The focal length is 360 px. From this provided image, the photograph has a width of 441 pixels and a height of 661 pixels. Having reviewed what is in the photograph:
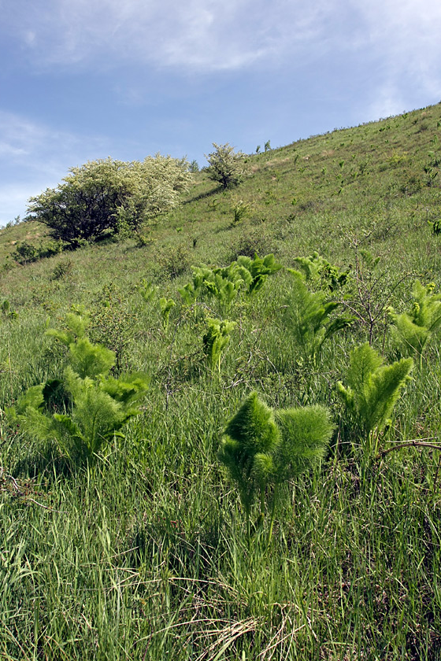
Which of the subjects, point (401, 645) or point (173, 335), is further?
point (173, 335)

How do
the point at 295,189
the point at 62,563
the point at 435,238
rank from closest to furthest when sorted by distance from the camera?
the point at 62,563, the point at 435,238, the point at 295,189

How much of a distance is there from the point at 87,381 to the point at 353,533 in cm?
138

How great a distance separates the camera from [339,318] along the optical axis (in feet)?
9.09

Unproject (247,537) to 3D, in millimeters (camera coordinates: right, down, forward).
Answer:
(99, 752, 1325)

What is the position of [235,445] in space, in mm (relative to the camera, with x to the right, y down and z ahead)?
(55, 416, 1313)

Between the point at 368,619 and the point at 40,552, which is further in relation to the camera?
the point at 40,552

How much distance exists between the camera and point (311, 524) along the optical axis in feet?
4.52

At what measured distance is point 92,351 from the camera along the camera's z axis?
232cm

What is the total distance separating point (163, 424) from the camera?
208 cm

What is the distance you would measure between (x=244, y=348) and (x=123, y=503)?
1.94 metres

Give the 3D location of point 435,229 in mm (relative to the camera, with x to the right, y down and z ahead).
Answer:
(4208, -1981, 7105)

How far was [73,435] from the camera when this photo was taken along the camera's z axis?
176cm

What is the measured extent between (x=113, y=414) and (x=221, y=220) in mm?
18821

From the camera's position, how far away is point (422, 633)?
41.8 inches

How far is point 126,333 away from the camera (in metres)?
3.79

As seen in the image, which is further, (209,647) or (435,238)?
(435,238)

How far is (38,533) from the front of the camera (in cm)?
140

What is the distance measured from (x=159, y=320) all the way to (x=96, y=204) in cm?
2151

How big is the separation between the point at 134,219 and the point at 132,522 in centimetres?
2164

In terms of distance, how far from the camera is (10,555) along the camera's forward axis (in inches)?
50.2

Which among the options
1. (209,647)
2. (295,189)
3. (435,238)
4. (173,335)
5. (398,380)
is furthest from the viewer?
(295,189)

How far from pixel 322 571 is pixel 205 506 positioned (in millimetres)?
504
